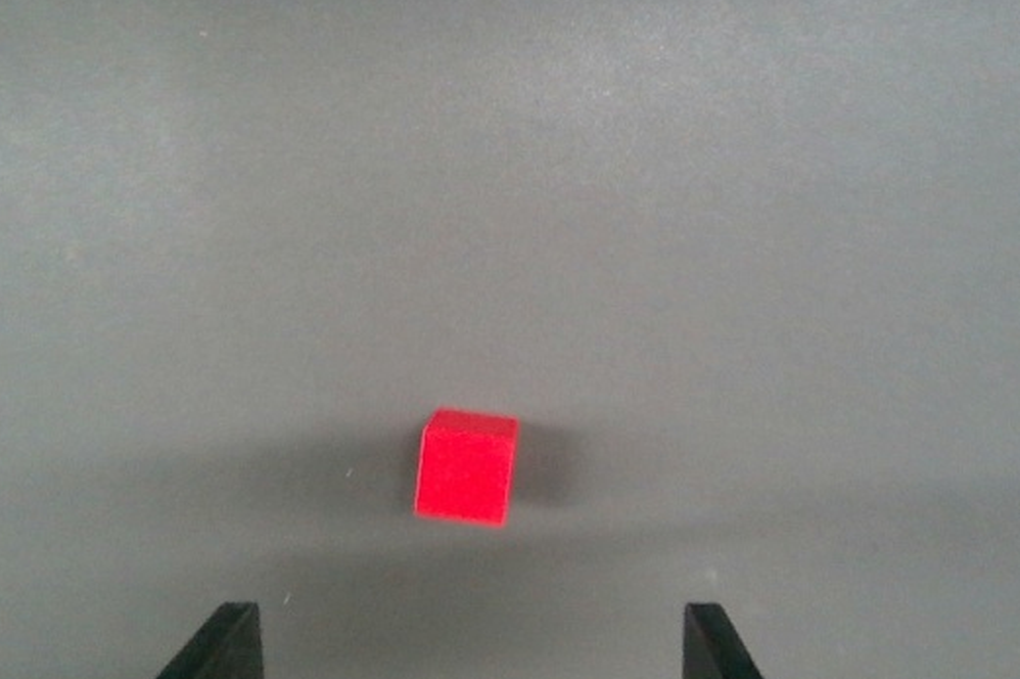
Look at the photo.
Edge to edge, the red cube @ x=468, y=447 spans 3 cm.
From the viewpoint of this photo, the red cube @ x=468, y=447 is 28 cm away.
